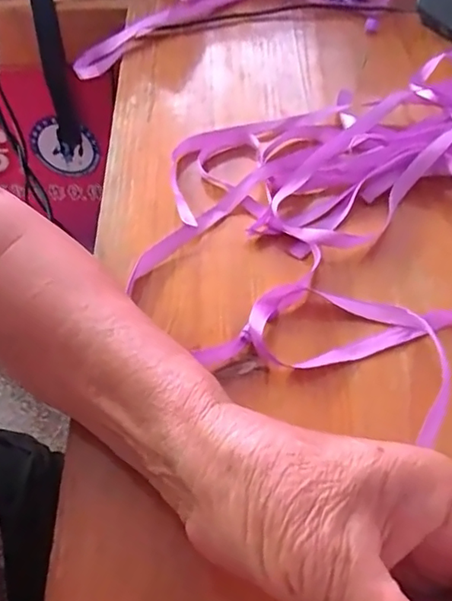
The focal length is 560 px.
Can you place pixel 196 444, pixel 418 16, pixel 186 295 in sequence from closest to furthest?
pixel 196 444
pixel 186 295
pixel 418 16

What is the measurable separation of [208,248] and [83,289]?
0.109 metres

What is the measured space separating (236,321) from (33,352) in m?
0.109

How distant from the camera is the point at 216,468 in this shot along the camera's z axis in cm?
16.9

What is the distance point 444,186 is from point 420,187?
0.015 metres

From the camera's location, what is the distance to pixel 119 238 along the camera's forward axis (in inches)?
14.13

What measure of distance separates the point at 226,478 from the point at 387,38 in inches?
16.71

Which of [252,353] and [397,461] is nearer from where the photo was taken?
[397,461]

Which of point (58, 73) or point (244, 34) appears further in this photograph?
point (58, 73)

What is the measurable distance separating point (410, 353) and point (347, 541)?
0.153m

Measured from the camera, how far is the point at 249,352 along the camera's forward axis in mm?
290

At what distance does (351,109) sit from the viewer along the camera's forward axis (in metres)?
0.397

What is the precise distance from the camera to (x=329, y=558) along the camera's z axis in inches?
5.59

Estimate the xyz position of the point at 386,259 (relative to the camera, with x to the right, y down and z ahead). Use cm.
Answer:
(9.0, -2.2, 32.4)

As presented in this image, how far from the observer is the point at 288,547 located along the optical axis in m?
0.145

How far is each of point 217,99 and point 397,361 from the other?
10.10 inches

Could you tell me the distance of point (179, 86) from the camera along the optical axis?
0.457m

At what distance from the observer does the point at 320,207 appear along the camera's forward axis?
0.355 meters

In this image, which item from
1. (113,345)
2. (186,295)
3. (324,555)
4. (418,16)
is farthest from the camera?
(418,16)

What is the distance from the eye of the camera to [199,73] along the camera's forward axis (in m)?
0.460

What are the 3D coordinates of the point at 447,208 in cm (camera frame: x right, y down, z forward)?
(13.9, -5.6, 36.5)

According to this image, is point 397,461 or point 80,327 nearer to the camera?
point 397,461

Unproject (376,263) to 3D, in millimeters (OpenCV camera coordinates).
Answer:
(84, -20, 323)
